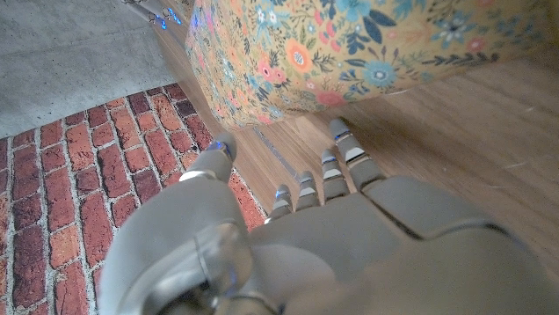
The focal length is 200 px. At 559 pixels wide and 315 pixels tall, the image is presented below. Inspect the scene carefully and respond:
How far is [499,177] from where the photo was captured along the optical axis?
3.97 inches

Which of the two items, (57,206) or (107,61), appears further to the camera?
(107,61)

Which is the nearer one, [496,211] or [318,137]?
[496,211]

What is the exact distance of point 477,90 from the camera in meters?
0.094

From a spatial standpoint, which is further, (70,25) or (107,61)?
(107,61)

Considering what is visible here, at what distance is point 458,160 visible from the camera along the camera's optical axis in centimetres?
11.1

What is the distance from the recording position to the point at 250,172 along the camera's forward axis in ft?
1.272

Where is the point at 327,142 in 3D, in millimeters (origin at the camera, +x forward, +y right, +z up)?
(185, 45, 12)

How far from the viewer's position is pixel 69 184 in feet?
1.809

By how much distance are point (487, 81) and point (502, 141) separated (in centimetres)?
2.7

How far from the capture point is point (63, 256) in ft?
1.475

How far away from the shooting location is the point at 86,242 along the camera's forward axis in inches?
18.54

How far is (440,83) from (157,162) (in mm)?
710

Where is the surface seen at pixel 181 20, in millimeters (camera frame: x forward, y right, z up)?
(344, -172, 219)

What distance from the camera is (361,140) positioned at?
0.506 feet

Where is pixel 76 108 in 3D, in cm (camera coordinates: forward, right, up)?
(73.9, -78.3, 17.2)

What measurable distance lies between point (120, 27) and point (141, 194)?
56.2 cm

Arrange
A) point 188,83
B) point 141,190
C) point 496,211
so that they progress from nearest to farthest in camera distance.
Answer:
point 496,211 < point 188,83 < point 141,190

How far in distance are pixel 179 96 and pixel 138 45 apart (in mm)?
342

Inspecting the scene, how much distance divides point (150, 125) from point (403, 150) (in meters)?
0.815

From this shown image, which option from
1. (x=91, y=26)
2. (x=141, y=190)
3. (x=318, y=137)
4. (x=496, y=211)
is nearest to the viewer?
(x=496, y=211)

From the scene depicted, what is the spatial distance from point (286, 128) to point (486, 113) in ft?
0.532

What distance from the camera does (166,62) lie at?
22.30 inches
